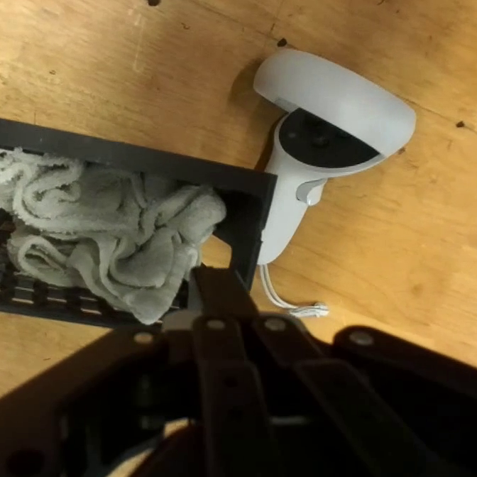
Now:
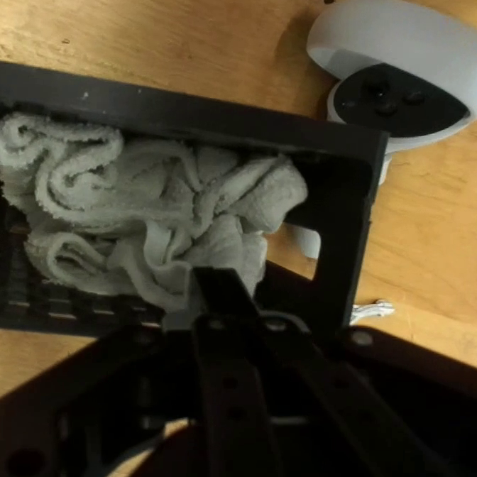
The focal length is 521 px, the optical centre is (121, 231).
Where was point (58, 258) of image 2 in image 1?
[28, 256]
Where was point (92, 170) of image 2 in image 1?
[58, 188]
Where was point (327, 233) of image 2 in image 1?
[236, 248]
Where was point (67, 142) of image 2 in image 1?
[37, 166]
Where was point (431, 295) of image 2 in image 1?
[365, 301]
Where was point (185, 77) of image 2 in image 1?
[153, 105]
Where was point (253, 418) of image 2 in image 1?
on the gripper
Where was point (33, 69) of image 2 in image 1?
[2, 123]
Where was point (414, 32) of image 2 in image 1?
[328, 86]
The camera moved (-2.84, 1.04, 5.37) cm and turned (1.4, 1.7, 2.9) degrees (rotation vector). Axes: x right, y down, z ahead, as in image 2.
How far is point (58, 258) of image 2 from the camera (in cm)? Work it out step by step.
Same point in image 1: (28, 256)
Lens distortion: small
Corrected for the turn = (28, 256) rotated by (-1.4, -1.7, -2.9) degrees = (14, 274)
Disparity in x = 14 - 58 = -44 px
Pixels from centre = 14 - 121 = -107 px
Depth = (focal length * move right - pixels from centre * move ahead) / disparity = (521 * (-2.84) - (-107) * 5.37) / (-44) = (-1479.64 - (-574.59)) / (-44) = -905.05 / (-44) = 20.6 cm
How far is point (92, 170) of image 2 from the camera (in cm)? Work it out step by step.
Same point in image 1: (58, 188)
Lens distortion: small
Corrected for the turn = (58, 188) rotated by (-1.4, -1.7, -2.9) degrees = (41, 204)
Disparity in x = 41 - 92 = -51 px
Pixels from centre = 41 - 121 = -80 px
Depth = (focal length * move right - pixels from centre * move ahead) / disparity = (521 * (-2.84) - (-80) * 5.37) / (-51) = (-1479.64 - (-429.6)) / (-51) = -1050.04 / (-51) = 20.6 cm
